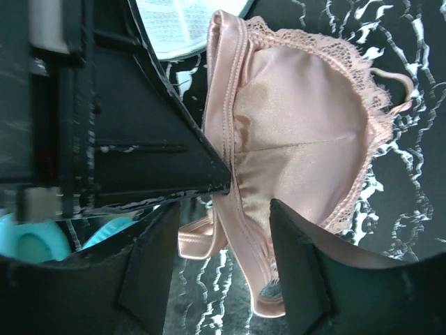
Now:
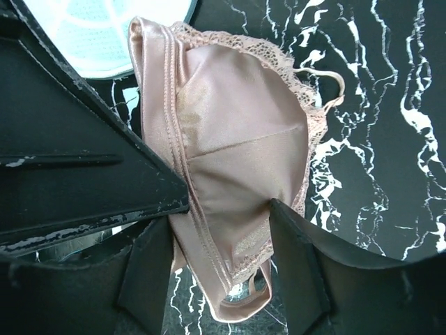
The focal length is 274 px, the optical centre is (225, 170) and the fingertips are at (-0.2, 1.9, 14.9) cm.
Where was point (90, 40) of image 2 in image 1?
[153, 22]
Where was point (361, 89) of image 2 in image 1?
[418, 92]
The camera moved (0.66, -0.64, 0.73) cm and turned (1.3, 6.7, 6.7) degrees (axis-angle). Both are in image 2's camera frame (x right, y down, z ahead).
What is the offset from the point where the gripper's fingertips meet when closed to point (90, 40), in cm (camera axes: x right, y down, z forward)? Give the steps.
In image 1: (153, 22)
Lens distortion: small, but there's too little parallax to triangulate reliably
Estimated depth ≈ 21.7 cm
Right of the camera ≈ -10.9 cm
Down from the camera ≈ -10.5 cm
Offset = (right, down, depth) - fingertips = (-10.9, -10.5, 21.7) - (-0.2, 1.9, 14.9) = (-10.7, -12.4, 6.8) cm
If I closed now, would that point be between the fingertips? no
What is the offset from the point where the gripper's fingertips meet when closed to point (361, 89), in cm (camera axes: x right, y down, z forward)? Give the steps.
In image 1: (418, 92)
Lens distortion: small
Corrected for the turn = (418, 92) rotated by (-1.3, -6.7, -6.7) degrees = (364, 85)
Disparity in y = 85 - 89 = -4 px, too small to triangulate
Estimated depth ≈ 23.1 cm
Right of the camera ≈ 11.6 cm
Down from the camera ≈ -6.9 cm
Offset = (right, down, depth) - fingertips = (11.6, -6.9, 23.1) - (-0.2, 1.9, 14.9) = (11.8, -8.8, 8.2) cm
If I closed now, would that point be between the fingertips? no
